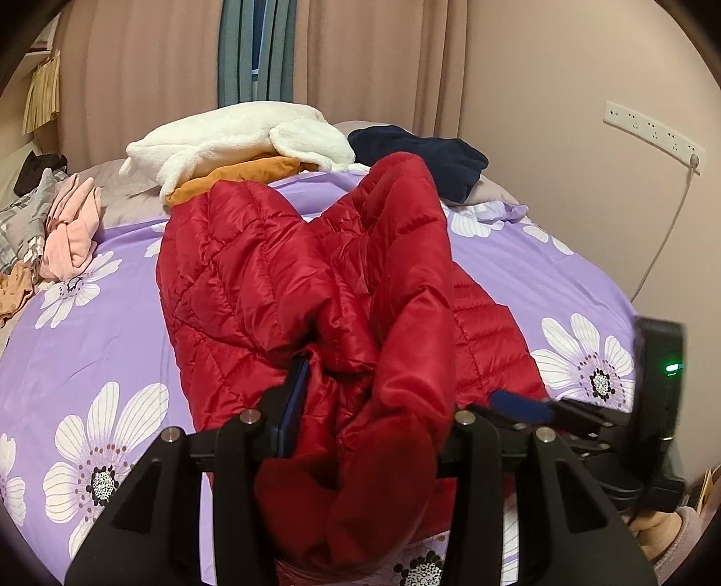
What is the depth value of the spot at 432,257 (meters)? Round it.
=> 0.11 metres.
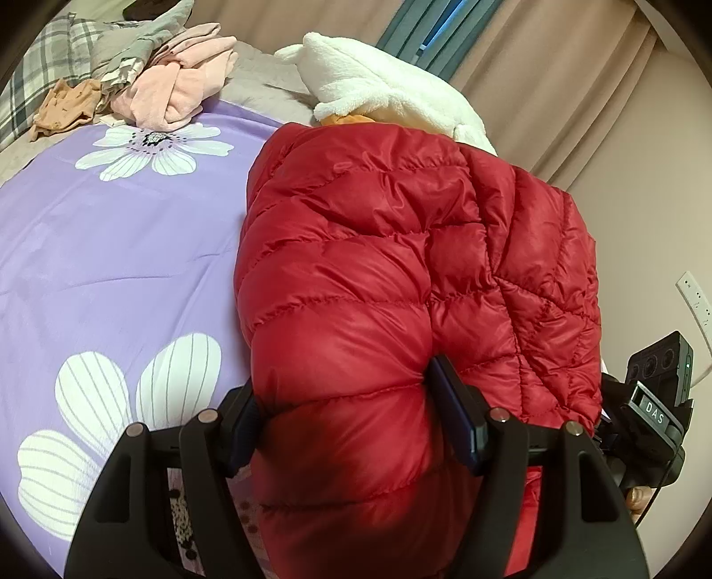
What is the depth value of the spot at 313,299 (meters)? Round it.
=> 0.10 metres.
